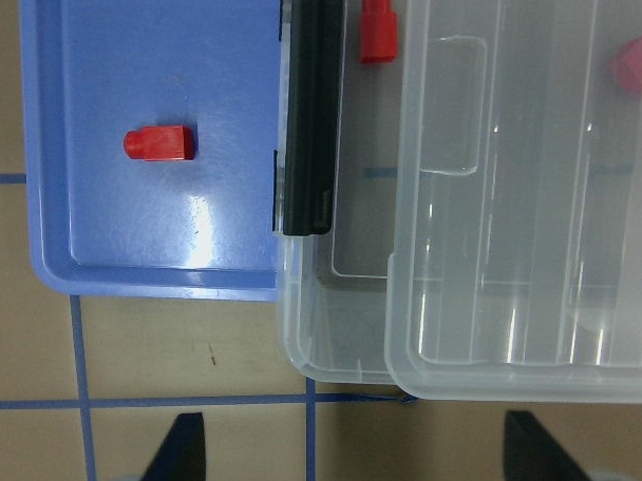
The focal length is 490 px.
Operator: Estimate the camera's range to the spot at (230, 345). Measure in cm.
Robot: 50.9
Operator: Tell me the distance between the spot at (11, 332) and the spot at (98, 456). Measure in cm.
Robot: 16.1
Operator: In three-dimensional space, how far apart are the spot at (214, 29) and the spot at (393, 100) (cm)?
Robot: 18.2
Operator: The spot at (274, 291) and the spot at (230, 345): distance (cm)?
Robot: 8.4
Operator: What's the camera depth reading for the spot at (274, 291) (cm)?
Robot: 47.4
Operator: distance from camera to the spot at (354, 141) (cm)?
Robot: 47.8
Operator: Depth check: is the spot at (214, 29) in front of the spot at (98, 456) from the camera's point of view?
Robot: Yes
